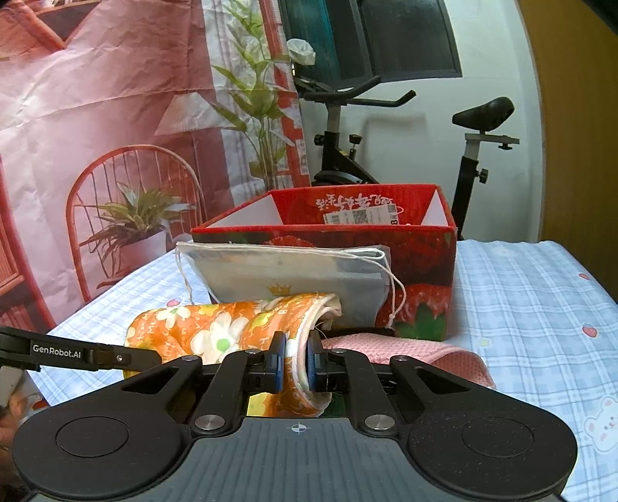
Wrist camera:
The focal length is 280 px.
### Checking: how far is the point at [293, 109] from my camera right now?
Around 101.4 centimetres.

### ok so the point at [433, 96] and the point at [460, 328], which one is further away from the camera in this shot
The point at [433, 96].

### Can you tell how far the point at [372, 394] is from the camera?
Around 6.7 centimetres.

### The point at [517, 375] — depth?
Around 20.2 centimetres.

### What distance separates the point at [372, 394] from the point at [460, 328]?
Around 28.2 centimetres.

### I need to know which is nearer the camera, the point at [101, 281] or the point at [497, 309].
The point at [497, 309].

